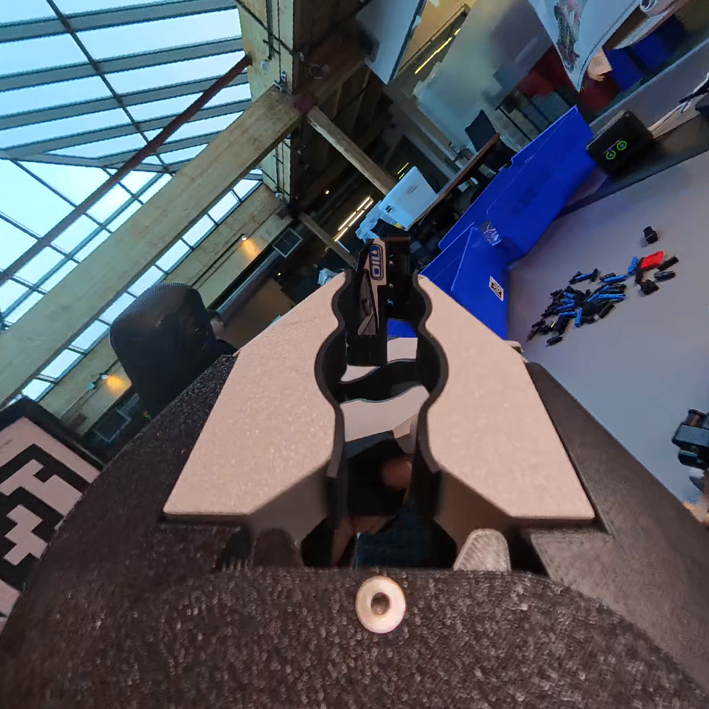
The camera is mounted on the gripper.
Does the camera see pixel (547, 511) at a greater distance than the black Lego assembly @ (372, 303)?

No

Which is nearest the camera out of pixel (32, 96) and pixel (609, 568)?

Pixel (609, 568)

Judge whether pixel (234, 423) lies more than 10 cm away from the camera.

No

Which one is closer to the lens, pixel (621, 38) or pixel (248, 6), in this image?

Pixel (621, 38)

